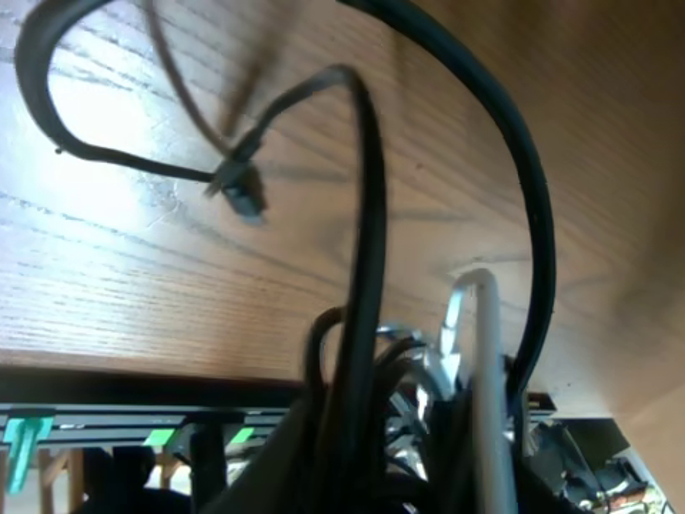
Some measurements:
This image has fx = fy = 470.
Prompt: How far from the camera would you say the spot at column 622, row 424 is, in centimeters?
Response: 82.1 centimeters from the camera.

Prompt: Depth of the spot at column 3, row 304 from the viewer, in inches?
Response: Looks like 10.0 inches.

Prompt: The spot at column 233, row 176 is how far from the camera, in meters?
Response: The depth is 0.225 meters.

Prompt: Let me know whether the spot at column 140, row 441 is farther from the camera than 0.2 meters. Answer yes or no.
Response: Yes.

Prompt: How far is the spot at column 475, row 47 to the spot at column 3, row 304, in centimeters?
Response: Looks like 26.7 centimeters.

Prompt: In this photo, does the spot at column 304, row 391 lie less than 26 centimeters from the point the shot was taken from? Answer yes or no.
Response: No.

